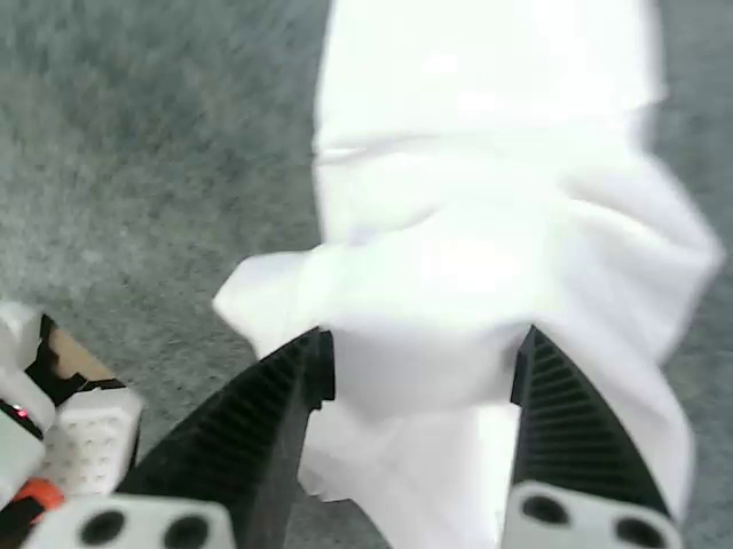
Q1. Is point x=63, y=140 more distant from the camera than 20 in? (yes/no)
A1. no

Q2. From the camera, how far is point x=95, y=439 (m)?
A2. 0.230 m

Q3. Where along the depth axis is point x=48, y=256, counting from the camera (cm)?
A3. 20.2 cm

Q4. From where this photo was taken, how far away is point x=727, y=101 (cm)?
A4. 17.0 cm

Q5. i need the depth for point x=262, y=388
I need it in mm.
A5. 107 mm

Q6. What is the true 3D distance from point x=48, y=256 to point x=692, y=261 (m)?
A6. 0.235 m

